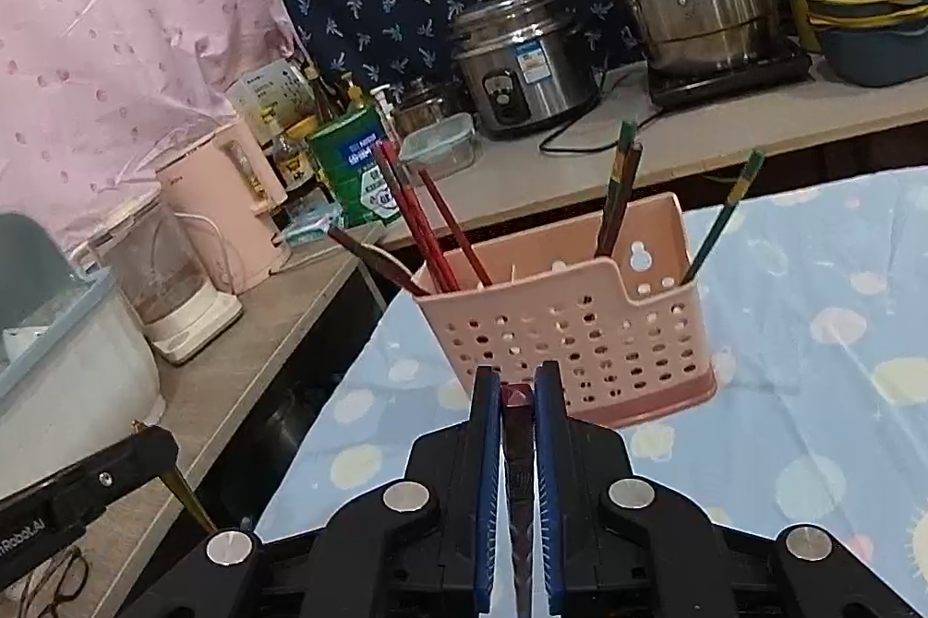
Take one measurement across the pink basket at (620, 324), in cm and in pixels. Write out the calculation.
Real size: about 17.9 cm
Edges: (449, 362), (698, 294)
Size in the image = sqrt((698 - 449)^2 + (362 - 294)^2) = 258 px
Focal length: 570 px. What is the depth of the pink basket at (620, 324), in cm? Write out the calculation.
Depth = focal length * real size / size in the image = 570 * 17.9 / 258 = 39.5 cm
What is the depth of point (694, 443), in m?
0.368
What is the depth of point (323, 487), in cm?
44.5
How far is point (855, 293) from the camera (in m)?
0.428
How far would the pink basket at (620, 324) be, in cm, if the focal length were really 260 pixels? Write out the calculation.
Depth = focal length * real size / size in the image = 260 * 17.9 / 258 = 18.0 cm
